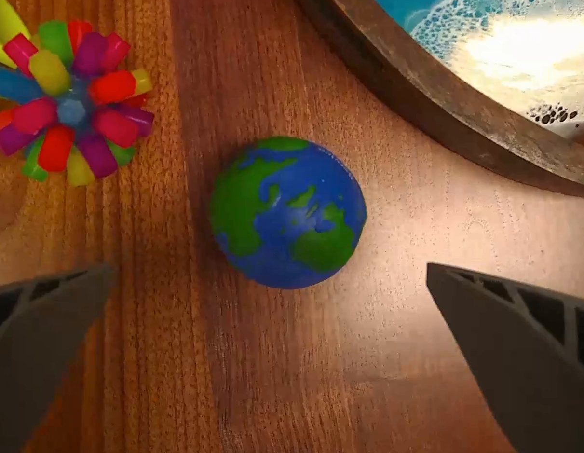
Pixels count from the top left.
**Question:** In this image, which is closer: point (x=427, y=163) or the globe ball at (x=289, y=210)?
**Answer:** the globe ball at (x=289, y=210)

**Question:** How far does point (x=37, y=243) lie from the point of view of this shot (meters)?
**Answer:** 0.238 meters

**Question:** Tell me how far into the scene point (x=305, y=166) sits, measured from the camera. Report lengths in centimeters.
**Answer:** 17.8 centimeters

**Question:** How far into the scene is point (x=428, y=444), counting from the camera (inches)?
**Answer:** 9.6 inches

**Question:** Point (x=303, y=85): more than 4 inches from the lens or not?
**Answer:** yes

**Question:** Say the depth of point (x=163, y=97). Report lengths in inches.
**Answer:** 9.3 inches

